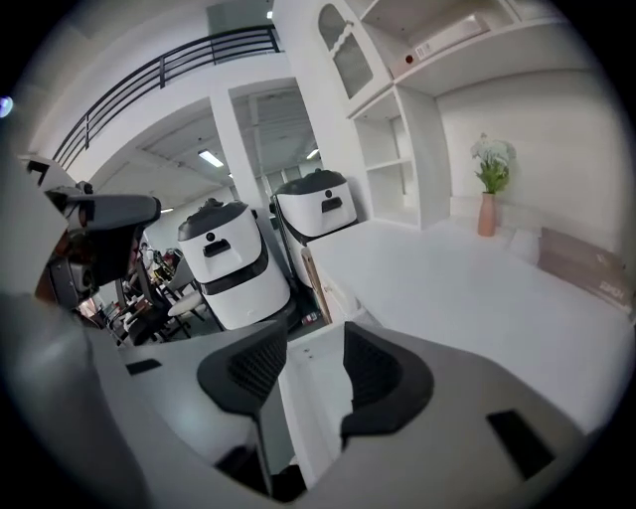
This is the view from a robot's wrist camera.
dist the surface at column 253, row 121 to the surface at column 348, row 162? Answer: It comes to 7.3 feet.
What's the depth of the surface at column 253, row 121 in this frame? Answer: Depth: 6.7 feet.
Distance of the surface at column 292, row 116 from camera < 20 feet? Answer: yes
Give me the range from the camera to the surface at column 239, row 150. Answer: Estimated at 4.3 feet.
